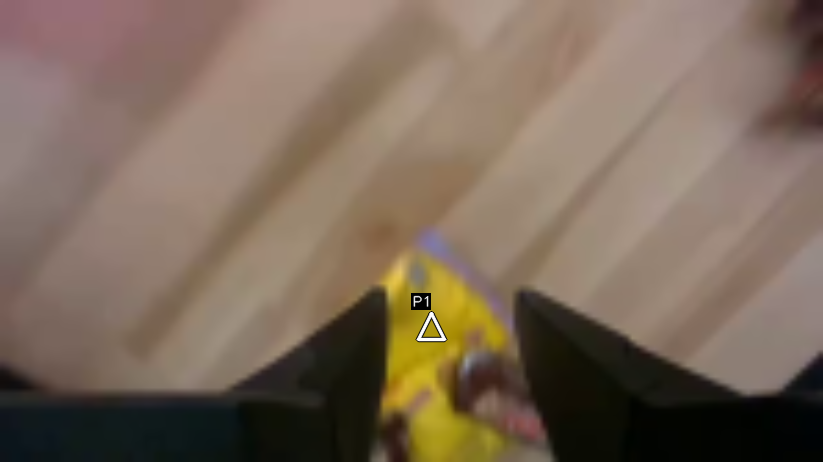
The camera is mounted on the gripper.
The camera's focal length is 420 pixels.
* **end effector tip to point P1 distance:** 4.7 in
